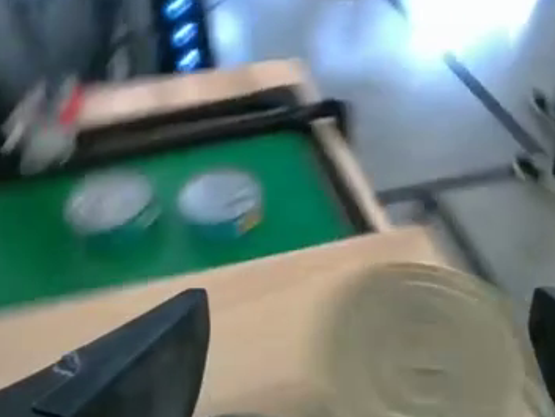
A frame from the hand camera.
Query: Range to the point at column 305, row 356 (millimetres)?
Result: 280 millimeters
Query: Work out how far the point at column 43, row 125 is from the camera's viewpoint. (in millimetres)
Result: 647 millimeters
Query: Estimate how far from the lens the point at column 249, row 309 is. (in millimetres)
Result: 307 millimeters
